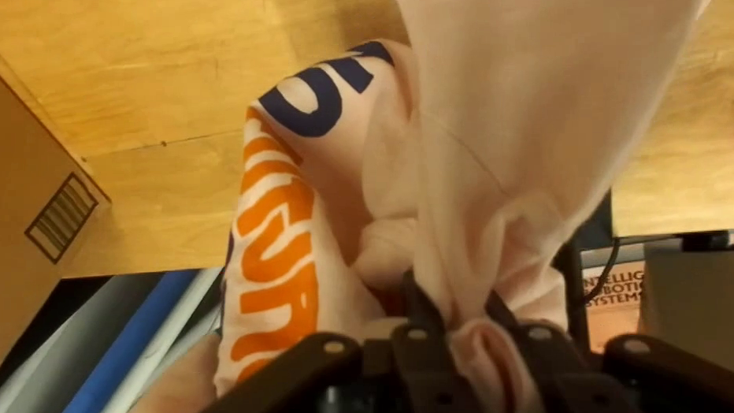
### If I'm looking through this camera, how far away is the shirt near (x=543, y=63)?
16.6 cm.

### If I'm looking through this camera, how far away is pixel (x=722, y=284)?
85.9 cm.

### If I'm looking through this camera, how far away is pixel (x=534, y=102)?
16.4 cm.

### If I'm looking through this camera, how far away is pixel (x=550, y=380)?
10.8 cm.

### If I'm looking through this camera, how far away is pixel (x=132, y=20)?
40.1 cm.

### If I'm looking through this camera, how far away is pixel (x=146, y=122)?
46.3 cm.

